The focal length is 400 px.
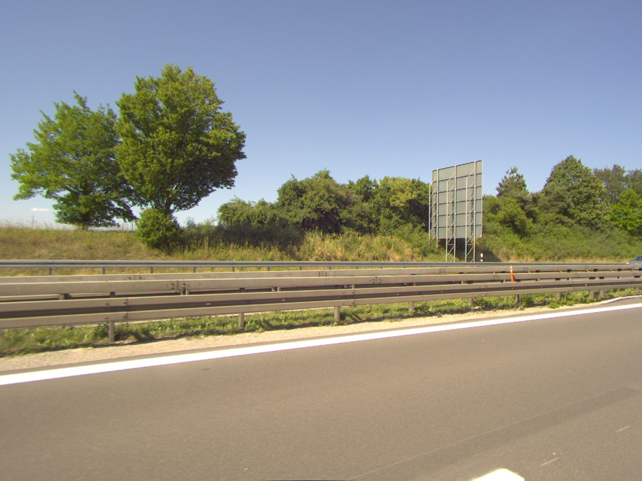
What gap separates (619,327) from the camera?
304 inches

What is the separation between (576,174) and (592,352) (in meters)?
60.0

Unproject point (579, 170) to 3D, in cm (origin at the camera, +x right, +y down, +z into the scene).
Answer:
(3575, -926, 5561)

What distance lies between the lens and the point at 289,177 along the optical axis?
102 feet

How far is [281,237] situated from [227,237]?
3654mm

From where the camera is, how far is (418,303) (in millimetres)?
9259

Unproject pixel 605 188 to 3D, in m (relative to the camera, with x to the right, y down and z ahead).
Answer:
(44.82, -7.84, 63.43)

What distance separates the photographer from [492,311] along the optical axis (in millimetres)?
9531

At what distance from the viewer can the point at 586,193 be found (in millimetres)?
55464

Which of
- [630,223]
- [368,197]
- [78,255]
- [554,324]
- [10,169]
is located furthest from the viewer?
[630,223]

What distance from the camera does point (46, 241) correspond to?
1953 centimetres

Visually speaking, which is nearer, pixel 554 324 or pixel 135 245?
pixel 554 324

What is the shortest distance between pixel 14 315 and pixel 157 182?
1795 cm

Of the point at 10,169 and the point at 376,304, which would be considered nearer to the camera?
the point at 376,304

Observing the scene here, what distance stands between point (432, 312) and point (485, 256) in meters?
31.0

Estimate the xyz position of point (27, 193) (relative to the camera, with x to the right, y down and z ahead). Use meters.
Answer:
(-17.80, -2.77, 23.57)

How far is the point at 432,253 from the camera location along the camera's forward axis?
34358mm

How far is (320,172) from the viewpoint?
1233 inches

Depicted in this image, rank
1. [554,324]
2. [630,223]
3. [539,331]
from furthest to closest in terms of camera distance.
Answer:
[630,223] → [554,324] → [539,331]

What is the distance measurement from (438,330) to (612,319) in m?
4.46

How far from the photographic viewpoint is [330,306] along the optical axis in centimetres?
777

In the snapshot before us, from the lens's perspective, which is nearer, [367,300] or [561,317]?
[367,300]

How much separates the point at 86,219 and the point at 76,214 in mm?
2329
